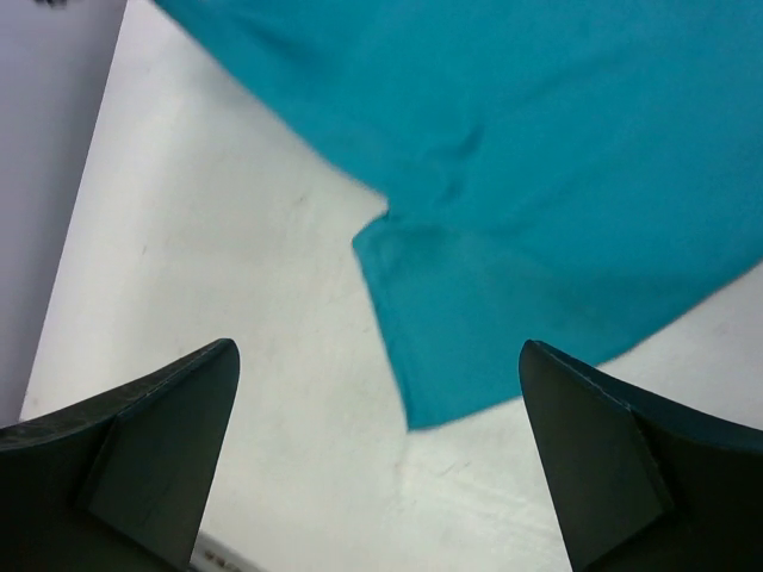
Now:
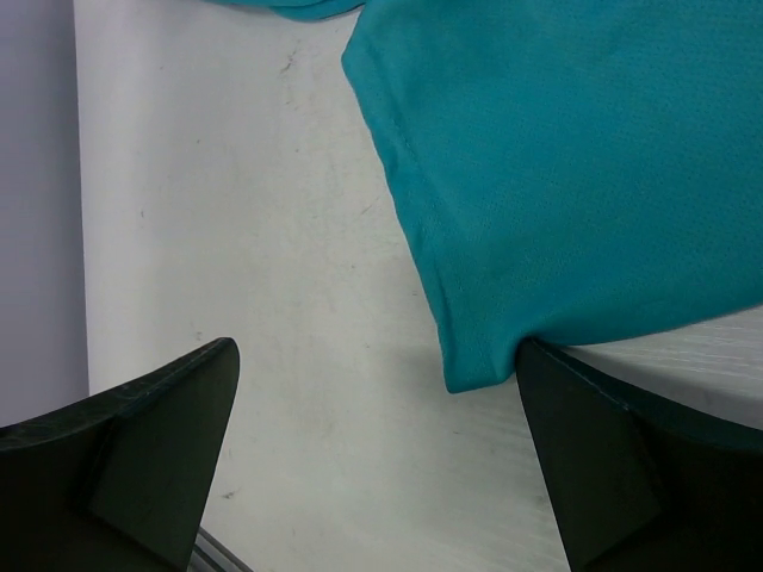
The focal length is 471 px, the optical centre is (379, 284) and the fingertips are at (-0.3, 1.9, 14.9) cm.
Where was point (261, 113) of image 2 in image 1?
[274, 218]
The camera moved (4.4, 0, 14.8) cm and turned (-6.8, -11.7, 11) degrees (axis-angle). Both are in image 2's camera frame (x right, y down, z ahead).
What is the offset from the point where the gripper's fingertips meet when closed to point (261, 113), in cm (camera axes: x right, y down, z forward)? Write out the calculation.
Match in image 1: (274, 218)
Lens distortion: small
With the camera's turn undone = (274, 218) rotated by (6.8, 11.7, -11) degrees = (354, 175)
Parallax in x = 354 − 261 = 93 px
Pixels from centre = 354 − 379 = -25 px
Depth = (focal length × move right − pixels from centre × move ahead) / parallax = (471 × 4.4 − (-25) × 14.8) / 93 = (2072.4 − (-370)) / 93 = 2442.4 / 93 = 26.3 cm
Right of the camera = (x − centre x) × depth / focal length = (261 − 379) × 26.3 / 471 = -6.6 cm
Down from the camera = (y − centre y) × depth / focal length = (113 − 284) × 26.3 / 471 = -9.5 cm
Offset = (right, down, depth) − fingertips = (-6.6, -9.5, 26.3) − (-0.3, 1.9, 14.9) = (-6.3, -11.4, 11.4) cm
Between the fingers? no
